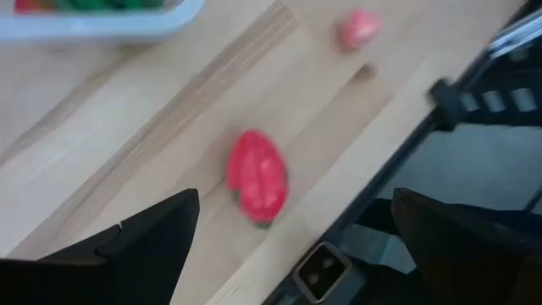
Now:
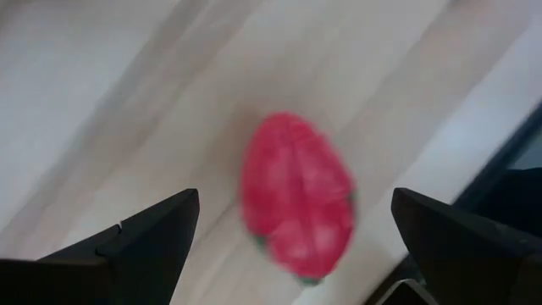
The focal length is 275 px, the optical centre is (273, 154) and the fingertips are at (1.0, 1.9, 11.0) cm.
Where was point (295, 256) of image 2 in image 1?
[254, 208]
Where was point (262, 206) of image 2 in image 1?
[240, 180]
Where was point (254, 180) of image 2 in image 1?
[235, 166]
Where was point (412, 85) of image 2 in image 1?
[327, 123]
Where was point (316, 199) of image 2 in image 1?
[267, 178]
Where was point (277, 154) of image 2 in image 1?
[249, 152]
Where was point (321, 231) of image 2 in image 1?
[268, 196]
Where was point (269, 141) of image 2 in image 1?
[245, 145]
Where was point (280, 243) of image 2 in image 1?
[247, 201]
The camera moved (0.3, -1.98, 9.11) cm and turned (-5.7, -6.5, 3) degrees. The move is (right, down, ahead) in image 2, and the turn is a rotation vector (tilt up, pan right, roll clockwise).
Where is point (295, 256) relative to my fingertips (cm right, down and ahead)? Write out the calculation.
In image 1: (254, 208)
Lens distortion: small
Corrected for the turn = (254, 208) rotated by (5.7, 6.5, -3) degrees = (287, 180)
Shift in y = 180 - 256 = -76 px
Pixels from centre = 180 - 154 = 26 px
Depth = (focal length * move down - pixels from centre * move ahead) / shift = (275 * (-1.98) - 26 * 9.11) / (-76) = (-544.5 - 236.86) / (-76) = -781.36 / (-76) = 10.3 cm
Right of the camera = (x - centre x) * depth / focal length = (295 - 273) * 10.3 / 275 = 0.8 cm
Down from the camera = (y - centre y) * depth / focal length = (256 - 154) * 10.3 / 275 = 3.8 cm
From the fingertips = (right, down, depth) - fingertips = (0.8, 3.8, 10.3) - (1.0, 1.9, 11.0) = (-0.2, 1.9, -0.7) cm
If I closed now, would that point be between the fingertips? maybe
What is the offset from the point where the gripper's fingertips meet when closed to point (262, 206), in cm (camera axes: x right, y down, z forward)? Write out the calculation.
In image 1: (240, 180)
Lens distortion: small
Corrected for the turn = (240, 180) rotated by (5.7, 6.5, -3) degrees = (272, 153)
Shift in y = 153 - 206 = -53 px
Pixels from centre = 153 - 154 = -1 px
Depth = (focal length * move down - pixels from centre * move ahead) / shift = (275 * (-1.98) - (-1) * 9.11) / (-53) = (-544.5 - (-9.11)) / (-53) = -535.39 / (-53) = 10.1 cm
Right of the camera = (x - centre x) * depth / focal length = (262 - 273) * 10.1 / 275 = -0.4 cm
Down from the camera = (y - centre y) * depth / focal length = (206 - 154) * 10.1 / 275 = 1.9 cm
From the fingertips = (right, down, depth) - fingertips = (-0.4, 1.9, 10.1) - (1.0, 1.9, 11.0) = (-1.4, 0.0, -0.9) cm
If I closed now, would that point be between the fingertips? yes
